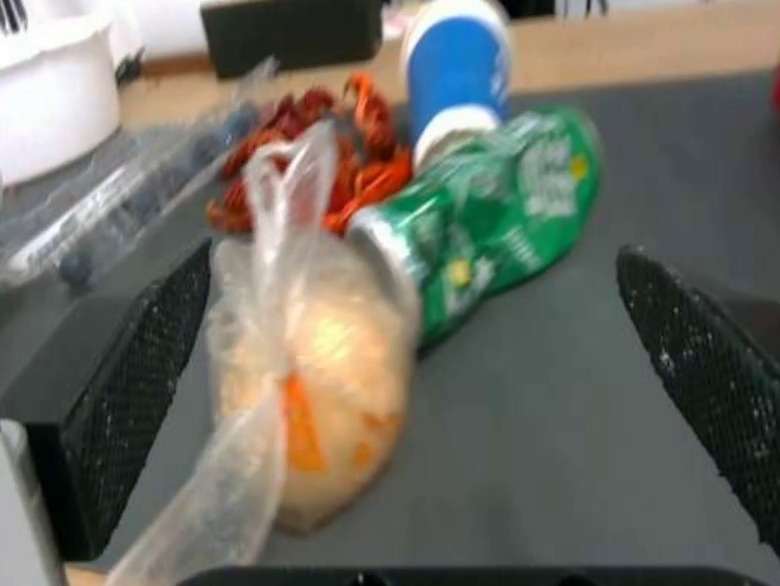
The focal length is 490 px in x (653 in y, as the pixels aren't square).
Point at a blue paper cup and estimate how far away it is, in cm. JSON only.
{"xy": [454, 64], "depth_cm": 34.9}
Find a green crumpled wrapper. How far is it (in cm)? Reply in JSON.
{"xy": [490, 211], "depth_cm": 24.6}
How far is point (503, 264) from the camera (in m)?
0.253
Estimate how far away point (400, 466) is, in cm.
19.5
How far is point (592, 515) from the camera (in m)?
0.168
